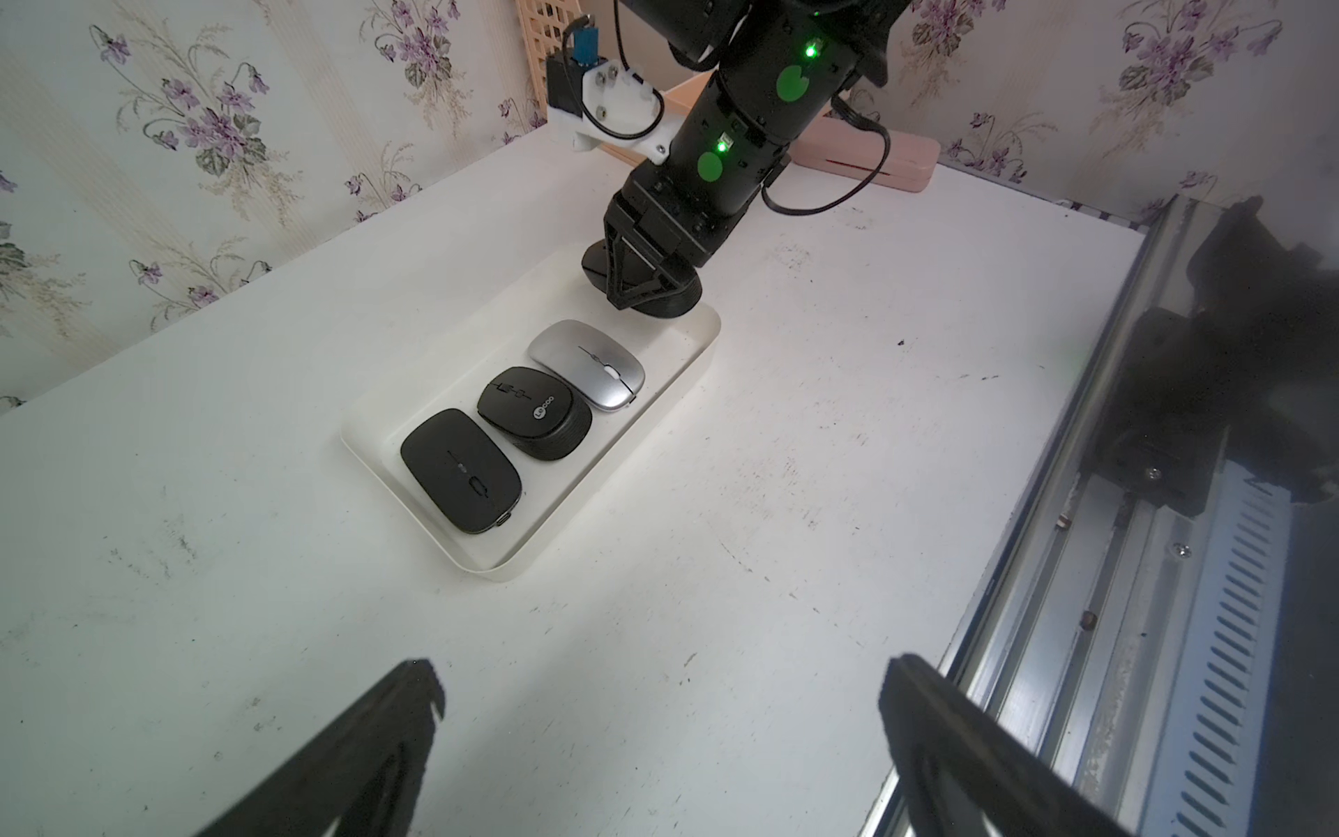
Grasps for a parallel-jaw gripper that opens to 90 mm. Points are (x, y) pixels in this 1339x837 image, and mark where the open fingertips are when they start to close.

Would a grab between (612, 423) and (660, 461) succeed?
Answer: Yes

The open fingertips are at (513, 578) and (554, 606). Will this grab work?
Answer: No

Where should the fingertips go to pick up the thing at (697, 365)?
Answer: [[594, 457], [632, 476]]

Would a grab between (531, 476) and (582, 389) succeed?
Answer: Yes

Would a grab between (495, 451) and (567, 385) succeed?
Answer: Yes

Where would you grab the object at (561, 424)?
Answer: [[517, 468], [575, 387]]

